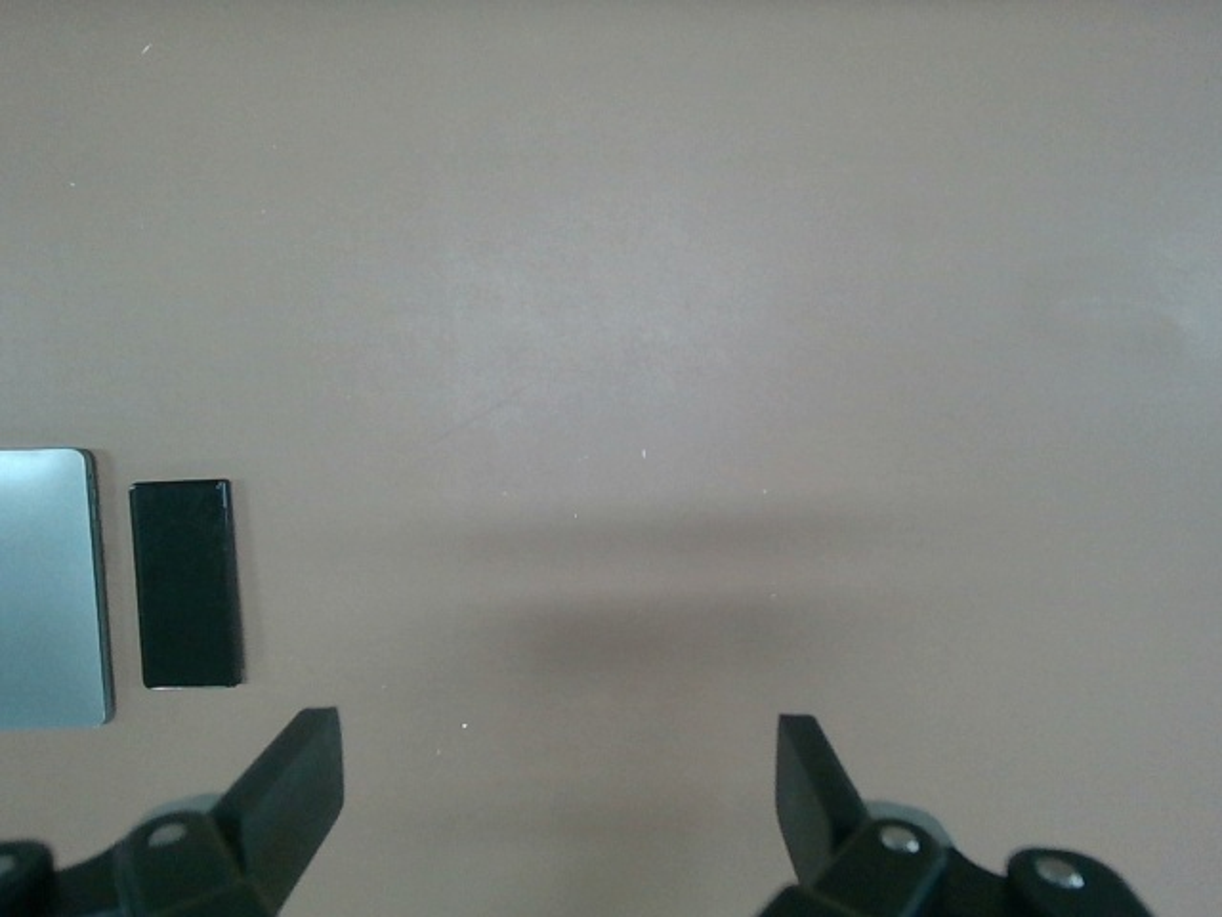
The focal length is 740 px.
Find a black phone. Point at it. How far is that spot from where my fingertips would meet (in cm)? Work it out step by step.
Where the fingertips would meet: pixel (567, 730), depth: about 16.4 cm
Black phone: pixel (180, 516), depth: about 54.7 cm
Ahead = object depth - fingertip depth = 54.7 - 16.4 = 38.3 cm
Right of the fingertips: about -31.4 cm
Down from the fingertips: about -1.9 cm
Straight-line distance = sqrt(ahead^2 + right^2 + down^2) = sqrt(38.3^2 + (-31.4)^2 + (-1.9)^2) = 49.6 cm
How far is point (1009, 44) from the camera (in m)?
0.537
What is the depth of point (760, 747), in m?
0.569
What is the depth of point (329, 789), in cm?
14.5
